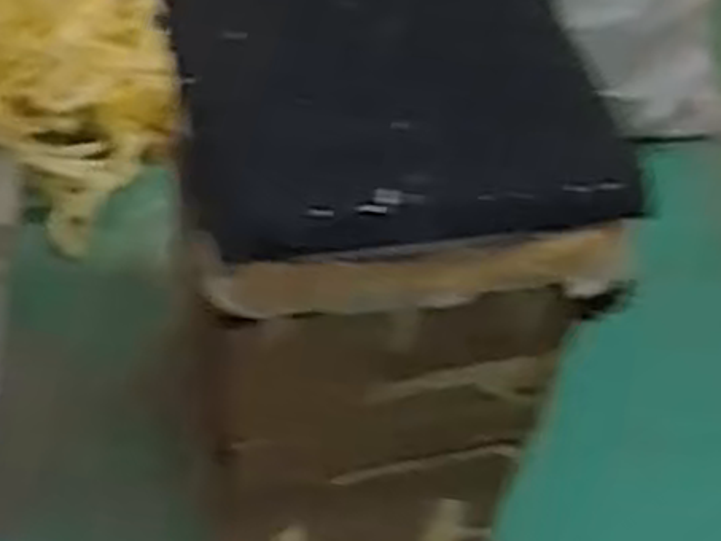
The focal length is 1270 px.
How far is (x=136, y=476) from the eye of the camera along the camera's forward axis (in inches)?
53.77

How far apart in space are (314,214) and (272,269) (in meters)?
0.046

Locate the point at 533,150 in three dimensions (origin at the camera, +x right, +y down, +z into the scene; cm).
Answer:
(10.6, -7.7, 84.0)

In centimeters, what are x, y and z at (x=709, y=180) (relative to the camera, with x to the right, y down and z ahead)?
(40.4, -11.0, 162.8)

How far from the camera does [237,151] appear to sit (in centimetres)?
85.3

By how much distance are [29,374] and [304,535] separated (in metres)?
0.404

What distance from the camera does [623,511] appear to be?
4.108ft

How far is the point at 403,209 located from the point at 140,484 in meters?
0.665

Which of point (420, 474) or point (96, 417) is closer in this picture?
point (420, 474)

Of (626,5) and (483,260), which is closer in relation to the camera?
(483,260)

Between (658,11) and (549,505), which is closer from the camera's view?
(549,505)

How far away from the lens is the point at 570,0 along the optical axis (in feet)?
4.439

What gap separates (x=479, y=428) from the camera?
1.087 meters

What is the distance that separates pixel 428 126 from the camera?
2.772 ft

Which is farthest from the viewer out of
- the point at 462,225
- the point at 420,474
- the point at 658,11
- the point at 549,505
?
the point at 658,11

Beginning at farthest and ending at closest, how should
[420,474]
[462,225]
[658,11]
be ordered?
[658,11]
[420,474]
[462,225]

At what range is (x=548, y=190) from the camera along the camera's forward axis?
83.1cm

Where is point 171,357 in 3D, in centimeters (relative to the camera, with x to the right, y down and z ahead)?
(-20.3, 9.5, 137.4)

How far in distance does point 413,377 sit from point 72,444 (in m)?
0.545

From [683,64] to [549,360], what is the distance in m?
0.751

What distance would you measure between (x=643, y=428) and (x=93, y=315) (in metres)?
0.674

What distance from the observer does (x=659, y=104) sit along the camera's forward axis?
158.2cm

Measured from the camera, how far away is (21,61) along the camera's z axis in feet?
4.240
